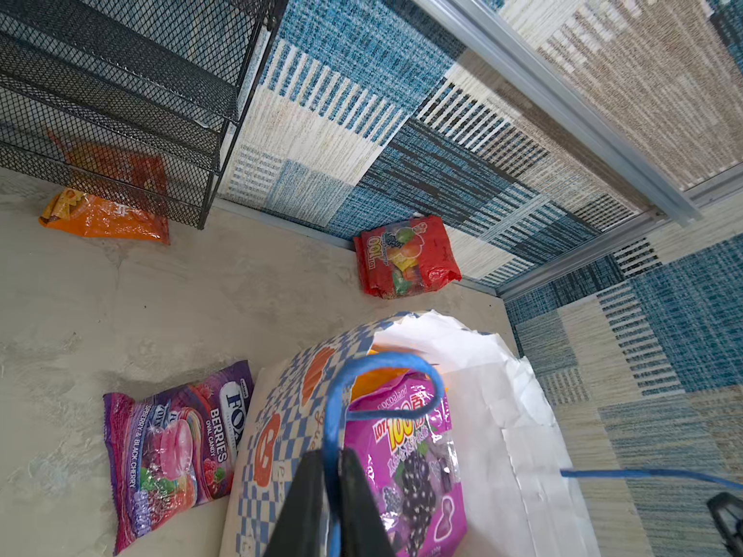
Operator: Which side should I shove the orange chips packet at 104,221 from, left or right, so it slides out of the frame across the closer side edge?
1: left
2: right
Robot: 2: right
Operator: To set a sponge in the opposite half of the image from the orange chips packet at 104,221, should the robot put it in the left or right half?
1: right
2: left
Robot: 1: right
